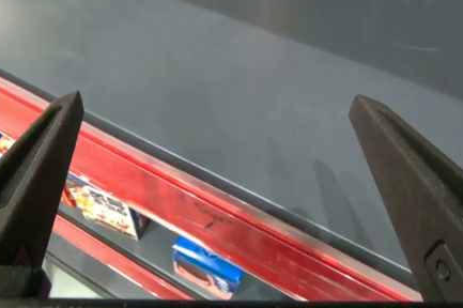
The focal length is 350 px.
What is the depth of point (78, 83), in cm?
27.7
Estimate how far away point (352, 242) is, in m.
0.209
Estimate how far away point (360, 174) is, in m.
0.237
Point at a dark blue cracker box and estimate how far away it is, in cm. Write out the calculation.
Position in the image: (201, 266)
Opposite edges: (173, 251), (237, 286)
Span in the image = sqrt((237 - 173)^2 + (286 - 251)^2) = 73 px
Real span ≈ 9.9 cm
Distance from the camera = focal length * real span / span in the image = 350 * 9.9 / 73 = 47.5 cm
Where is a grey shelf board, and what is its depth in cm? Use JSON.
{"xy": [218, 61], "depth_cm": 29.7}
